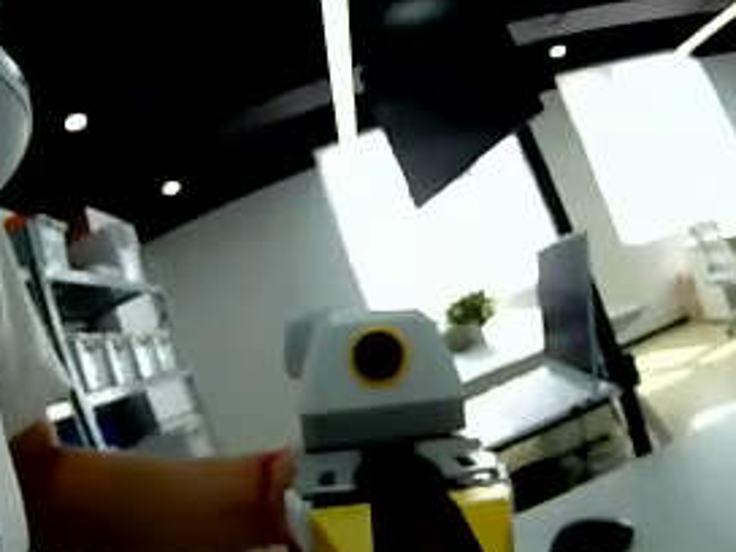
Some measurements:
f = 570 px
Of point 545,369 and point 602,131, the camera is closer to point 545,369.
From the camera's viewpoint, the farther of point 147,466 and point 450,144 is point 450,144.
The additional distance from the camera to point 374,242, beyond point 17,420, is 412.0 cm.
